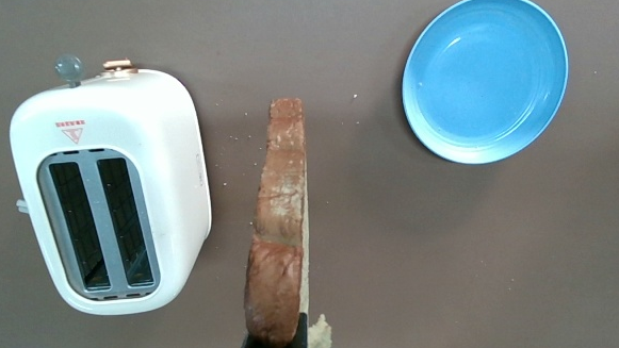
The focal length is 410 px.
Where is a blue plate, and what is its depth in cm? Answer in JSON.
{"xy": [486, 69], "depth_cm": 49.9}
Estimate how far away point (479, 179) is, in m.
0.55
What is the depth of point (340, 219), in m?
0.56
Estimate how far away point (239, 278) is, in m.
0.58
